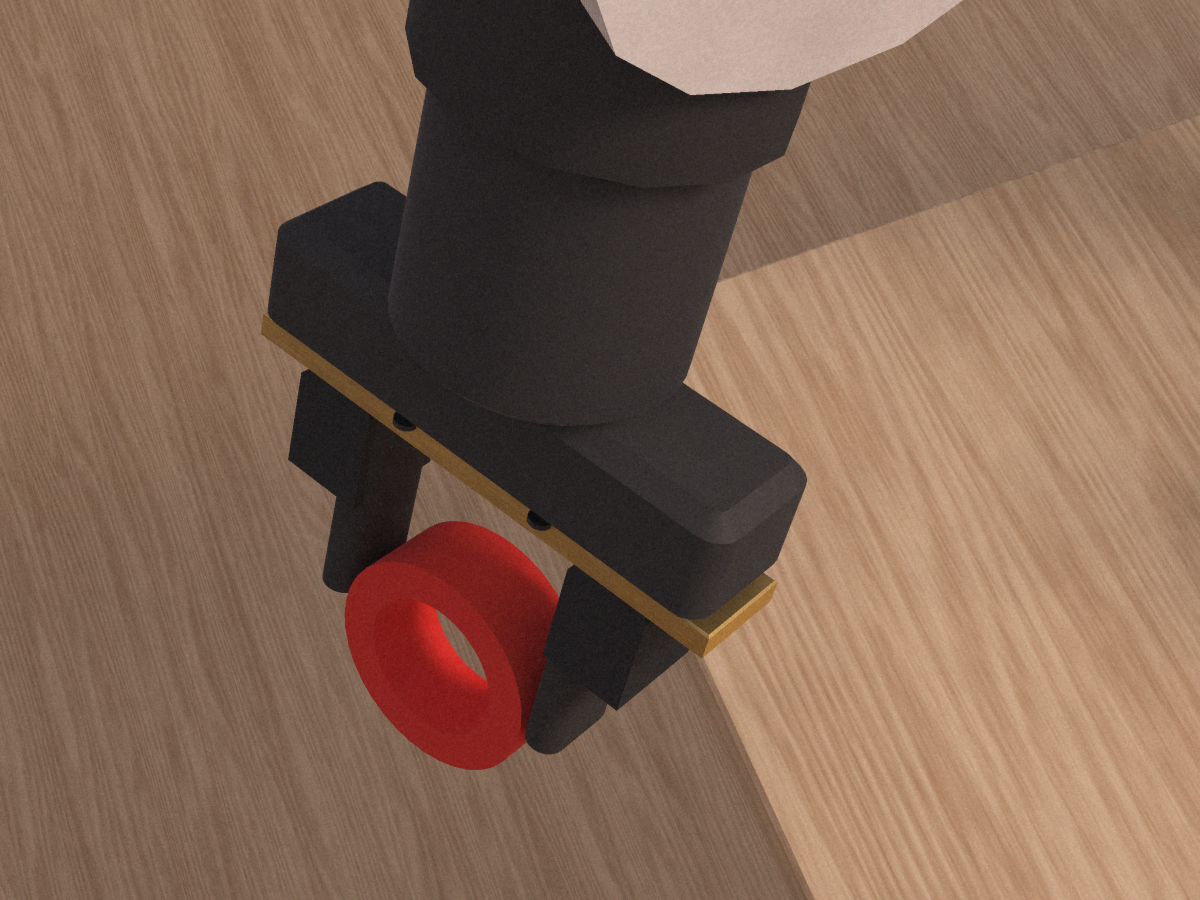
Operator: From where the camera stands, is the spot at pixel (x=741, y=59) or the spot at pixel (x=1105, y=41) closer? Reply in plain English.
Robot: Weighing the spot at pixel (x=741, y=59) against the spot at pixel (x=1105, y=41) for camera distance, the nearer is the spot at pixel (x=741, y=59).
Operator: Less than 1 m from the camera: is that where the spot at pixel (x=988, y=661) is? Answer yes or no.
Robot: yes
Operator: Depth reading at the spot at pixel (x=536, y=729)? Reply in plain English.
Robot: From the viewpoint of this photo, the spot at pixel (x=536, y=729) is 0.38 m away.
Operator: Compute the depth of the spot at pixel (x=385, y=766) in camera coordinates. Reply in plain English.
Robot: From the look of it, the spot at pixel (x=385, y=766) is 1.52 m from the camera.
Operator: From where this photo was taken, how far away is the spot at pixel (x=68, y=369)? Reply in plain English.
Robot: From where the picture was taken, the spot at pixel (x=68, y=369) is about 1.70 m away.
